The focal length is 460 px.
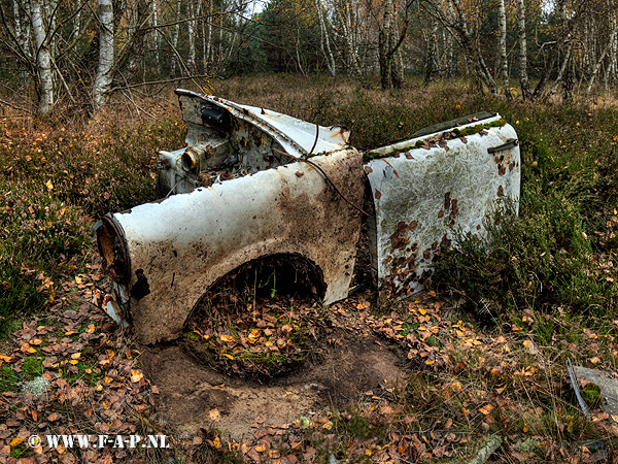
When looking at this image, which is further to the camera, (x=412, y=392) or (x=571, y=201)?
(x=571, y=201)

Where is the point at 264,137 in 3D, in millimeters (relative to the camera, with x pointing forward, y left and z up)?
(3668, 359, 755)

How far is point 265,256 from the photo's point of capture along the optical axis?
2.91 metres

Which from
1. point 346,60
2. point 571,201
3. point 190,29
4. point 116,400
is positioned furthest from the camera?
point 346,60

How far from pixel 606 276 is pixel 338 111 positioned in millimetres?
5260

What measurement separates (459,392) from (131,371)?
1.96 metres

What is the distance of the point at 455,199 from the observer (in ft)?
12.3

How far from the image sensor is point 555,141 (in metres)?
5.99

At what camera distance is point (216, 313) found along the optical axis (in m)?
3.12

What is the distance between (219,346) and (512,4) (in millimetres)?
21640

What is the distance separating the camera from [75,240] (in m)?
4.25

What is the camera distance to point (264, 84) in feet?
49.8

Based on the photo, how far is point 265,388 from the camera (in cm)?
290

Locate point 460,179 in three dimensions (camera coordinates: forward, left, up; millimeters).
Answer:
(3705, -1229, 421)

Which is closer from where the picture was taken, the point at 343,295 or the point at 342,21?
the point at 343,295

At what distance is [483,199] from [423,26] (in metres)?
22.3

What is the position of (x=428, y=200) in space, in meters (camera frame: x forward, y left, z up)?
(3.55, -0.93, 0.24)

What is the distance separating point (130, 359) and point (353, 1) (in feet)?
69.6

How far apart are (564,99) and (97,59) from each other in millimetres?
9459

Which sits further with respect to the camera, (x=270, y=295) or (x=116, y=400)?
(x=270, y=295)

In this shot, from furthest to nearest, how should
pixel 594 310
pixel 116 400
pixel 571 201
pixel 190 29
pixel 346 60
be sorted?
1. pixel 346 60
2. pixel 190 29
3. pixel 571 201
4. pixel 594 310
5. pixel 116 400

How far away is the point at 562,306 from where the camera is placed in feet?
11.6

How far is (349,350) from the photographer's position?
3279 millimetres
